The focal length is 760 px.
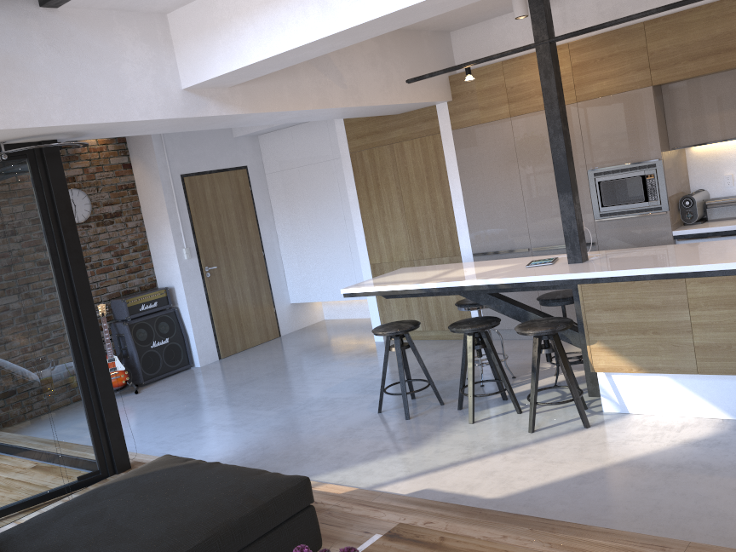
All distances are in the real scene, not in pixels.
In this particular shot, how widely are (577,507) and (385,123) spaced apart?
15.2ft

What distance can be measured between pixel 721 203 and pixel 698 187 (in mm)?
349

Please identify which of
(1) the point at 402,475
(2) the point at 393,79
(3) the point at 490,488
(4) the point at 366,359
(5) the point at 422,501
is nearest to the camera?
(5) the point at 422,501

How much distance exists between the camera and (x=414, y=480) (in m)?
4.23

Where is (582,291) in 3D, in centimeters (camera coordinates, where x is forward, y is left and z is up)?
(458, -129, -9)

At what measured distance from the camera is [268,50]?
4.03m

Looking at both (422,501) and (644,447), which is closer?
(422,501)

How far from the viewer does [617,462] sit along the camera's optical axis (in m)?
3.99

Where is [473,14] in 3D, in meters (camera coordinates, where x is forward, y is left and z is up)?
(6.24, -0.87, 2.16)

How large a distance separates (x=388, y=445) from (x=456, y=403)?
2.67ft

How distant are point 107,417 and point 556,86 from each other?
11.3 ft

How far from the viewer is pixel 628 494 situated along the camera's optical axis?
362 cm

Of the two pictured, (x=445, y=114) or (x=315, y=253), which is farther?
(x=315, y=253)

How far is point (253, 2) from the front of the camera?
158 inches

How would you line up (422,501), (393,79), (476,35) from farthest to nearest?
(476,35) → (393,79) → (422,501)

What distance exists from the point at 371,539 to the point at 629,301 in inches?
85.6

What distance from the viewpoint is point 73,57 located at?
13.1 ft

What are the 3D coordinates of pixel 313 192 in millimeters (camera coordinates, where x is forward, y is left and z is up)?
(8853, 636, 985)

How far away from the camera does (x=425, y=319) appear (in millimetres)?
7556

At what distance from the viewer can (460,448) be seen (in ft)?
15.0

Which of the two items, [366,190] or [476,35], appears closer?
[476,35]

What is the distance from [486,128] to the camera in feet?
22.0

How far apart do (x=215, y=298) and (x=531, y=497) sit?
5482mm
